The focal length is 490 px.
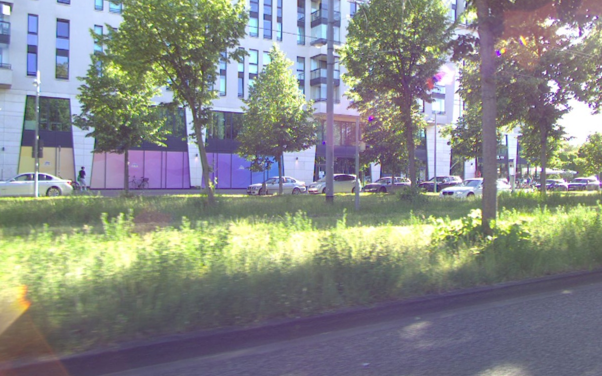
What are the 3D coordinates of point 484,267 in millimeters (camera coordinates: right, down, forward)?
(2348, 979, 6538)

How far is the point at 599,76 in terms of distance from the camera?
106 ft

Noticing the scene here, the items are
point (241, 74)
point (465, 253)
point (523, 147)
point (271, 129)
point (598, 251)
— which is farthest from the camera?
point (523, 147)

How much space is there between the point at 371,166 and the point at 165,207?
4106 cm

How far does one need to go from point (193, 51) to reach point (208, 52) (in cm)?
65

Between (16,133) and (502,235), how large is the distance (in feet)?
121

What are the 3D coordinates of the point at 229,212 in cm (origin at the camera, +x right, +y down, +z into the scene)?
(-222, 71, 1514)

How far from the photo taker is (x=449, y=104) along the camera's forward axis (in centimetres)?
6135

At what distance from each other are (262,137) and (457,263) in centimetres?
2800

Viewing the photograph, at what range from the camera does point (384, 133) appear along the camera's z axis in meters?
36.5

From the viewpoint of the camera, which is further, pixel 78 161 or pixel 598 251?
pixel 78 161

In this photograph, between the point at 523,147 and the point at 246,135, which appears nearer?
the point at 246,135

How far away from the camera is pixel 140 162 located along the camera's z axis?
133 feet

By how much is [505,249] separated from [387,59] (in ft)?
52.4

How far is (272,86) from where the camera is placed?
30.8 metres

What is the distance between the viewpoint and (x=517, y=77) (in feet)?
82.9

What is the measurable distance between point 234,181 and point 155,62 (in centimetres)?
2847

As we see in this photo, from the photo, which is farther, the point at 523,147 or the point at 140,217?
the point at 523,147

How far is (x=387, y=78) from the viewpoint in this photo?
71.8 ft

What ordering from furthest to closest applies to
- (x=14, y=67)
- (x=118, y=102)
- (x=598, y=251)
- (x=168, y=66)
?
(x=14, y=67), (x=118, y=102), (x=168, y=66), (x=598, y=251)

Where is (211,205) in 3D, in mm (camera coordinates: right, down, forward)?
(-2870, 521, 15536)

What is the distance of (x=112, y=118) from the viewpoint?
85.2ft

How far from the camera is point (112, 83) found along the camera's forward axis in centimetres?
2498
